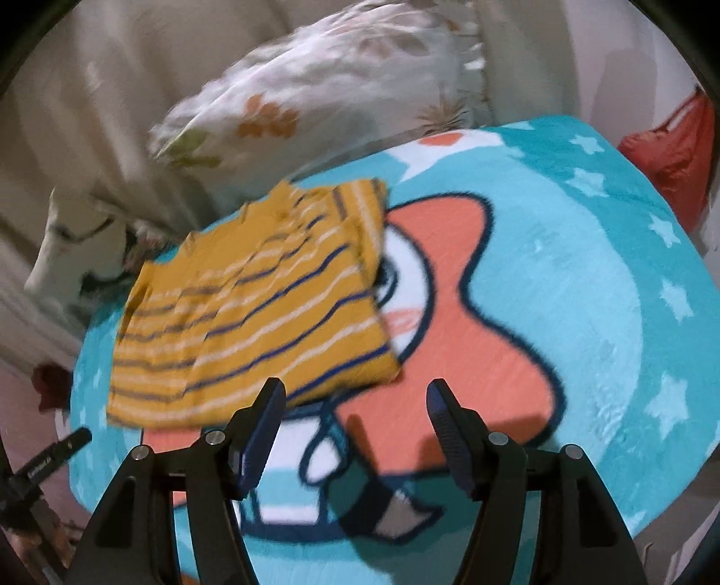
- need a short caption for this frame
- A yellow striped garment lies folded on a teal cartoon-print sheet in front of the gripper.
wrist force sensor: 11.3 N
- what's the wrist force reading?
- The wrist force sensor reads 11.3 N.
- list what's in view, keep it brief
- striped yellow garment, cartoon-print sheet, floral pillow, beige fabric, red bag-like item, black gripper fingers
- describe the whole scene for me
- A yellow garment with dark and light stripes lies folded on a teal sheet printed with stars and a large orange cartoon figure. A pale pillow with a floral print rests behind it against beige fabric, and a red bag-like item is off to the right. Black gripper fingers reach in from the bottom of the frame.
- Give the range difference of the point at (220, 363) relative to the point at (349, 319). (in mm) Answer in a sentence.
- The gap is 30 millimetres.
